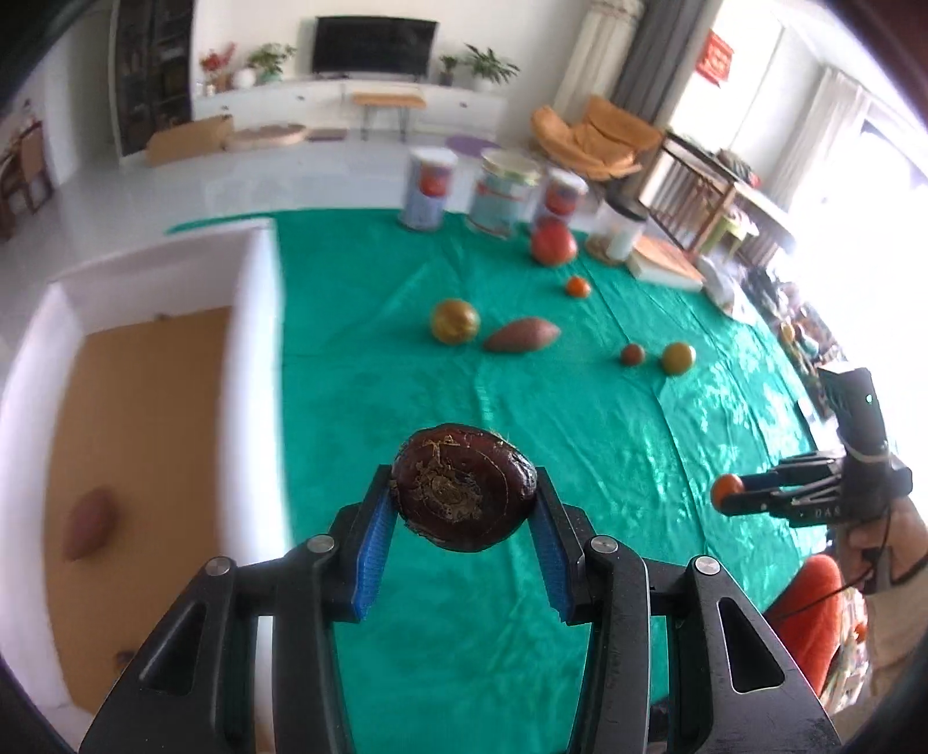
Find the true width of the small brown fruit near (462, 485).
Answer: Around 4.3 cm.
What's the z-distance of the small brown fruit near (462, 485) from the camera?
Answer: Around 10.0 cm.
